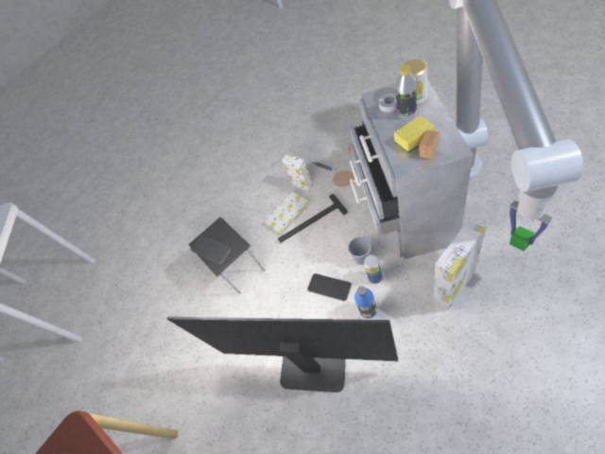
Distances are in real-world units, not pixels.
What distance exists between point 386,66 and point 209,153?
1.036 m

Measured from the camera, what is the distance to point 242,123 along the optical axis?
2090 millimetres

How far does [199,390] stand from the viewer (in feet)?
4.489

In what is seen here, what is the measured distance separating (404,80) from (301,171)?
651 millimetres

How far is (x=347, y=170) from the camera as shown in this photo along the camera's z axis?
5.642 ft

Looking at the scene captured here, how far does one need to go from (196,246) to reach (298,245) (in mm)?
406

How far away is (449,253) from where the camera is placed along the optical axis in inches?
42.92

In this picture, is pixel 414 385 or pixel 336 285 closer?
pixel 414 385

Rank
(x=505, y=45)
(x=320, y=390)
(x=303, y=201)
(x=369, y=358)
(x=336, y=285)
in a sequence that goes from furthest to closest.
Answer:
(x=303, y=201) > (x=336, y=285) > (x=320, y=390) > (x=369, y=358) > (x=505, y=45)

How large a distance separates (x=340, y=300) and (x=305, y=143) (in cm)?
83.7

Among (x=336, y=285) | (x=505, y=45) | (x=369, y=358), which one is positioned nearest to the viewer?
(x=505, y=45)

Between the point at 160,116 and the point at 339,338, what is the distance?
6.201ft

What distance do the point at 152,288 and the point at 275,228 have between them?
0.591m

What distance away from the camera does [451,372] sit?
1.192 m

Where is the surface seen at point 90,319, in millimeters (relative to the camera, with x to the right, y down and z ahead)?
(-912, 396, 1659)

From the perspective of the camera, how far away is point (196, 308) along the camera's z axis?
5.083 ft

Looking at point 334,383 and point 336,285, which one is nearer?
point 334,383

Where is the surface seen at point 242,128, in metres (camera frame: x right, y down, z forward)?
(-0.322, -0.530, 2.069)

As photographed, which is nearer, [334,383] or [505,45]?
[505,45]

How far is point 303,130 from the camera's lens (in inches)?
76.14

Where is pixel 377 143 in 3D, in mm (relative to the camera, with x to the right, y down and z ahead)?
(221, -246, 1136)

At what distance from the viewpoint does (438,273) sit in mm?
1123

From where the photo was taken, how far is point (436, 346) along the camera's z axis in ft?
4.075
